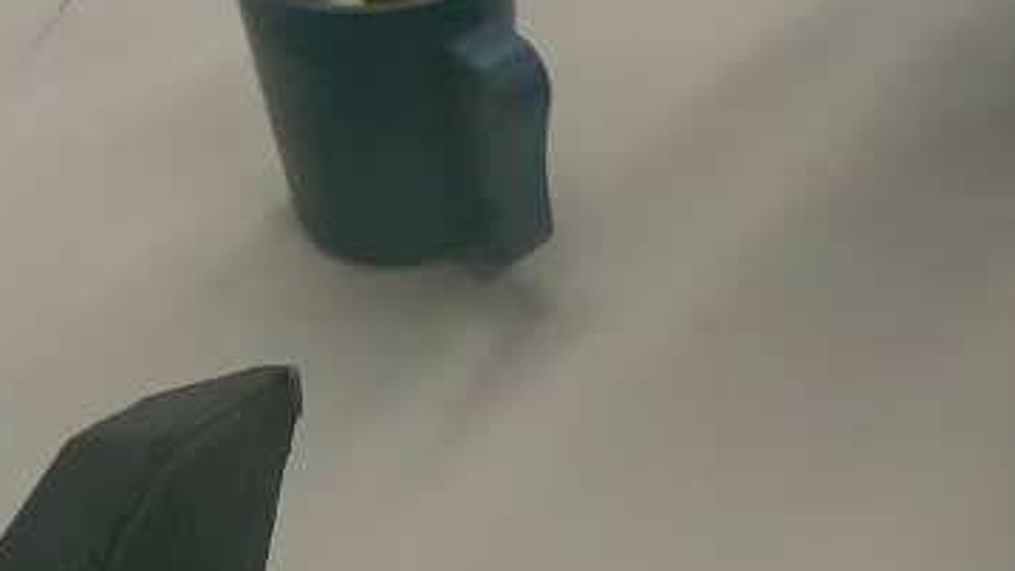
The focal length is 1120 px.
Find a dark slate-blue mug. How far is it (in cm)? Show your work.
Pixel: (411, 100)
Edge pixels: (268, 98), (528, 44)
Size in the image = sqrt((528 - 268)**2 + (98 - 44)**2) = 266 px
Real size ~ 7.2 cm
Depth = focal length * real size / size in the image = 1120 * 7.2 / 266 = 30.3 cm
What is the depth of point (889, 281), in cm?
32.6
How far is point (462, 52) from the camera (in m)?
0.279
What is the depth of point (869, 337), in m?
0.311
